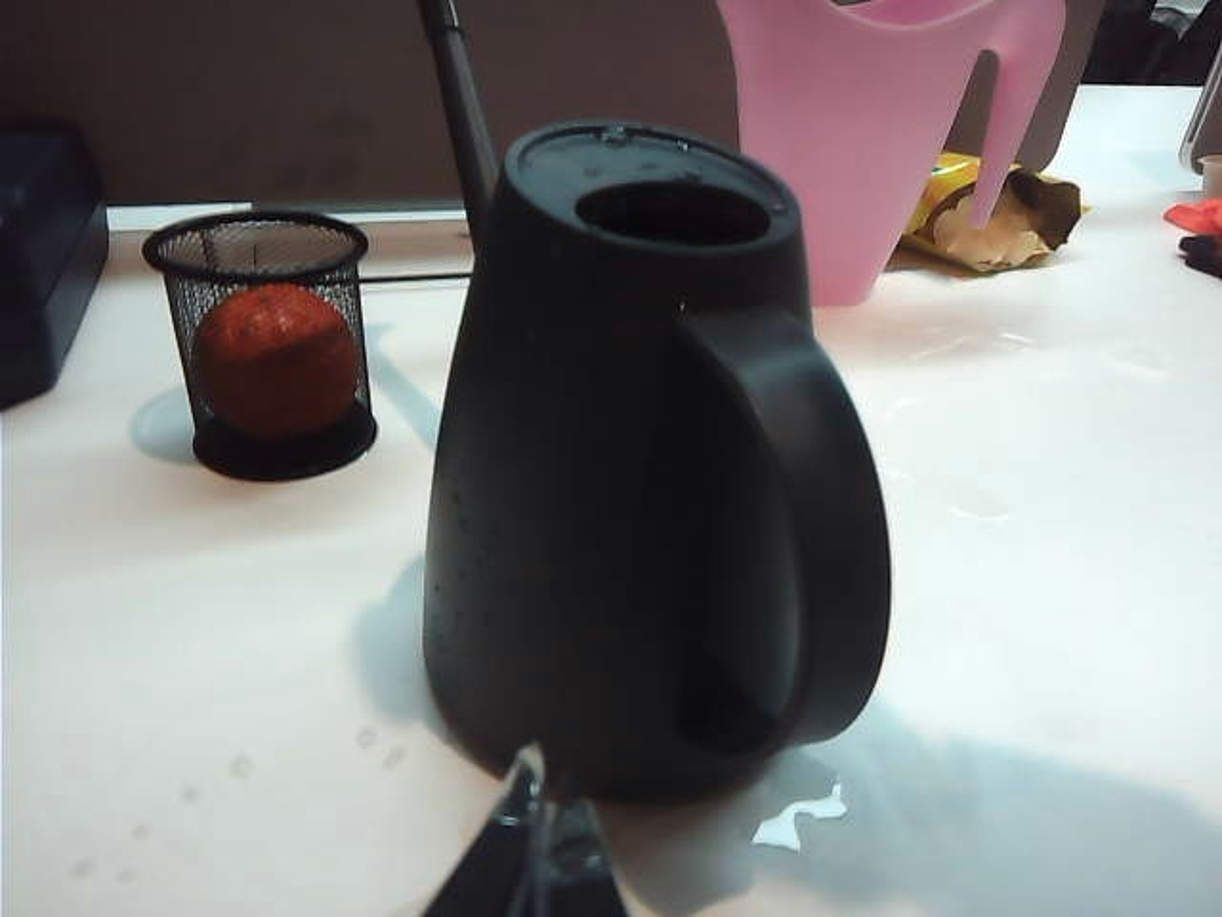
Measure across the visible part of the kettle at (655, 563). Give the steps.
Real size ~ 20.2 cm
Edge pixels: (654, 127), (657, 800)
Size in pixels = sqrt((657 - 654)**2 + (800 - 127)**2) = 673 px
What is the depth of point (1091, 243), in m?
0.811
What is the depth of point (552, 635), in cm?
23.7
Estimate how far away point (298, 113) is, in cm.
65.6
